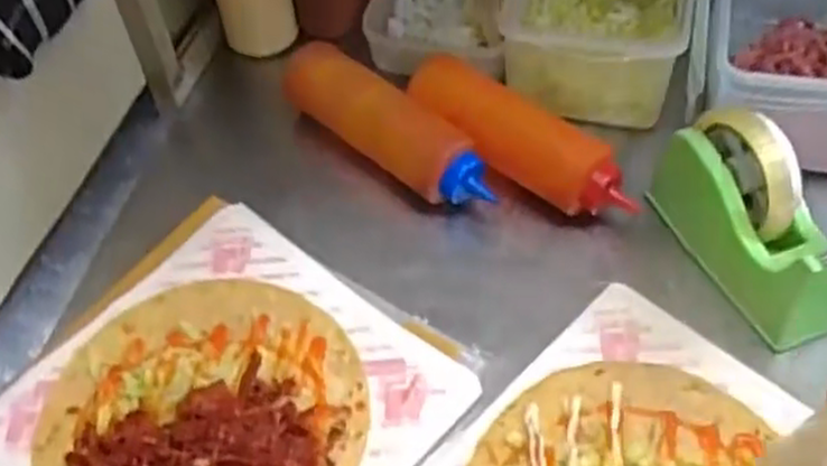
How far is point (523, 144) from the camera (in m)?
0.659
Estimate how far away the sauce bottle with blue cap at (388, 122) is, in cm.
69.7
